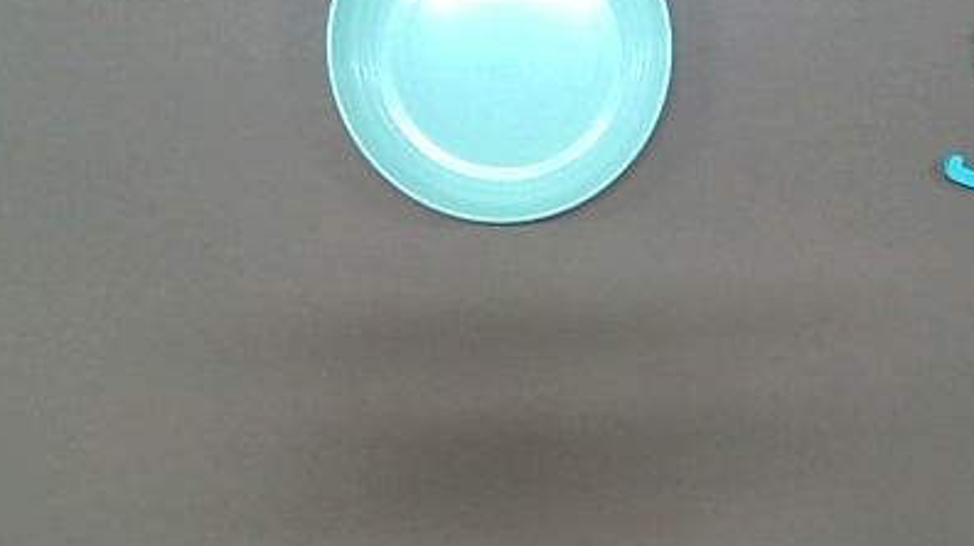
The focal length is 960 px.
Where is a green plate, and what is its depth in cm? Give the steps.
Location: (500, 30)
Endpoints: (328, 47), (670, 47)
Size in the image = 670 - 328 = 342 px
Real size ≈ 19.5 cm
Distance from the camera = focal length · real size / size in the image = 960 · 19.5 / 342 = 54.7 cm
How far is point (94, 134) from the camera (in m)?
0.573
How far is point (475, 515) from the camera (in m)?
0.614
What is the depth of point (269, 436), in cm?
60.5
